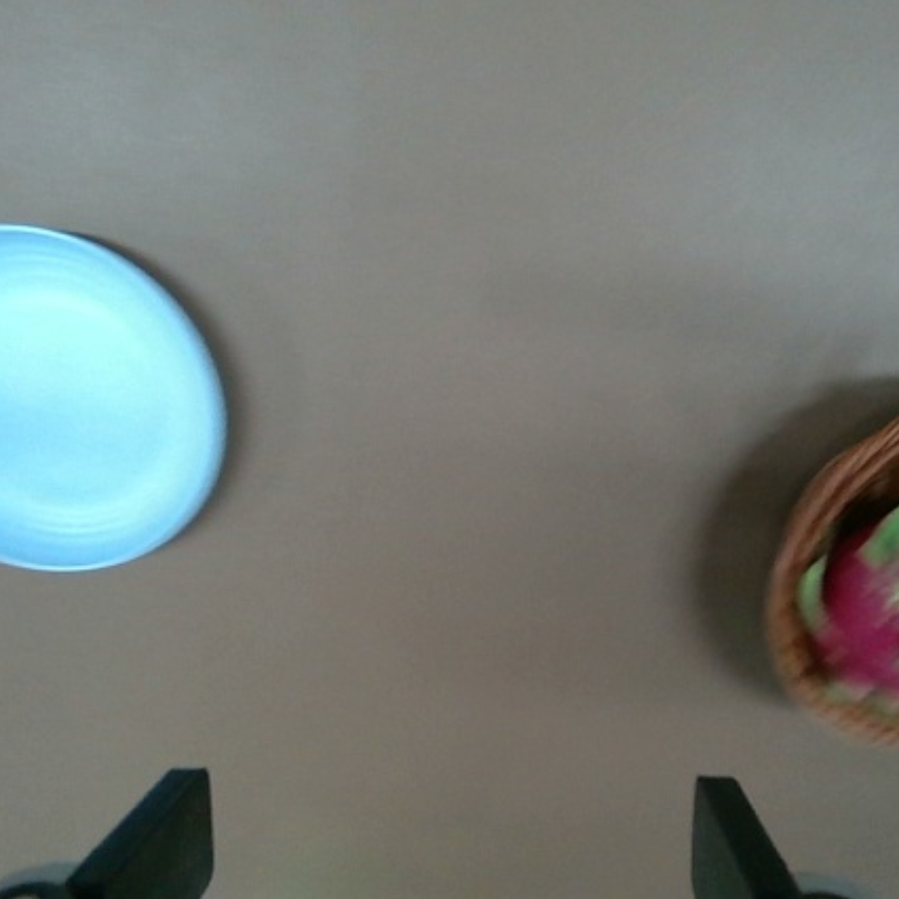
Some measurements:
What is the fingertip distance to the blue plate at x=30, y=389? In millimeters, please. 433 mm.
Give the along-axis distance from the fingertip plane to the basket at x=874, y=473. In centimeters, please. 34.1 cm in the pointing direction.
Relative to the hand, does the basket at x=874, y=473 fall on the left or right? Going by the photo, right.
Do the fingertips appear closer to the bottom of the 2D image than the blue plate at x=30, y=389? Yes.
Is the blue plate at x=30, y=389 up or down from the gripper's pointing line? You'd move up.
